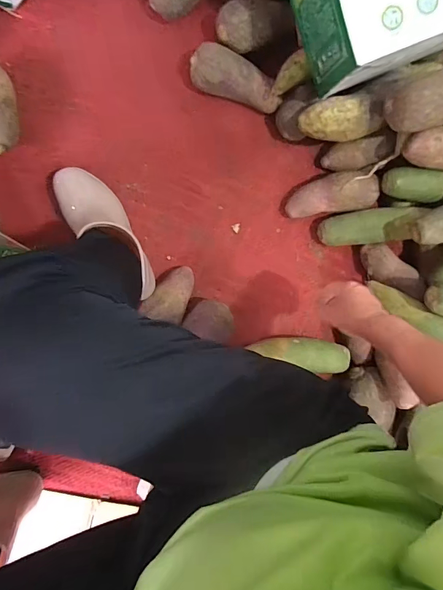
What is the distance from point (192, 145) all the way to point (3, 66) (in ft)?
1.081

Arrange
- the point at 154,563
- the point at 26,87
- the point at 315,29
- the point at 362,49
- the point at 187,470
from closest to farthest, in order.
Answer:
1. the point at 154,563
2. the point at 187,470
3. the point at 362,49
4. the point at 315,29
5. the point at 26,87

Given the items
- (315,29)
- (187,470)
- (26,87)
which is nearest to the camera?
(187,470)

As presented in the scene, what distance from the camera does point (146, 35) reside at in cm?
63.9

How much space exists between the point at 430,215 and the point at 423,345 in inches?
12.08

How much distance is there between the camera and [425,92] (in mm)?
533

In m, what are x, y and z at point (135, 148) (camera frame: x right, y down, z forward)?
(-0.157, -0.265, 0.656)

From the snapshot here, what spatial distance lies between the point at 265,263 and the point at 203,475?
1.457ft

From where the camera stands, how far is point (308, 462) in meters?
0.307

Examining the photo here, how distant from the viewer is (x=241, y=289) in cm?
70.7

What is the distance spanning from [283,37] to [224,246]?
0.377m

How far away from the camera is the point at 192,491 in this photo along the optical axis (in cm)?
33.8

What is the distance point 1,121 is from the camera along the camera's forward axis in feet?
1.782

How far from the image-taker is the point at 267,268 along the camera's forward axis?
0.713m

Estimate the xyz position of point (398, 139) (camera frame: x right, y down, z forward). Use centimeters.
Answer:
(29.0, -25.8, 63.0)

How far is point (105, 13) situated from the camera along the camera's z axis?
624 mm

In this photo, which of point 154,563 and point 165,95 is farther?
point 165,95

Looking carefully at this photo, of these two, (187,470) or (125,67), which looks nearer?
(187,470)

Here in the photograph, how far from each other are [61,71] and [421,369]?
2.301ft

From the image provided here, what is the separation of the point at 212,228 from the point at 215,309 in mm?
161

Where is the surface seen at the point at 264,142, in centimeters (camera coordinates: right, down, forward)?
(7.5, -27.7, 67.5)

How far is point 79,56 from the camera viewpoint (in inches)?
24.47

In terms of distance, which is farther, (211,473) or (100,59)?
(100,59)
